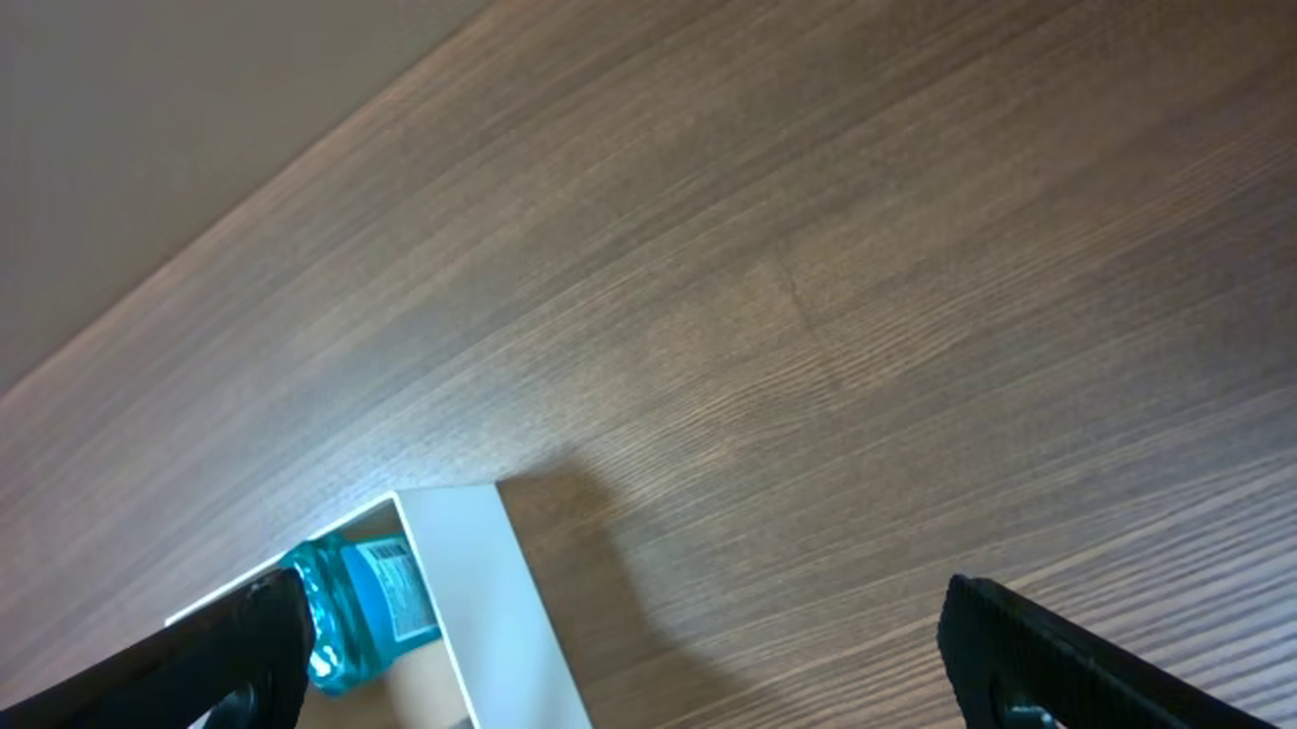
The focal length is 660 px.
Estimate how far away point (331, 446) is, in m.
0.49
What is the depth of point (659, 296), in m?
0.42
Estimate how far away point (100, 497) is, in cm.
57.0
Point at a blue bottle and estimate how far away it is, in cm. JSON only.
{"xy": [367, 594], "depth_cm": 34.4}
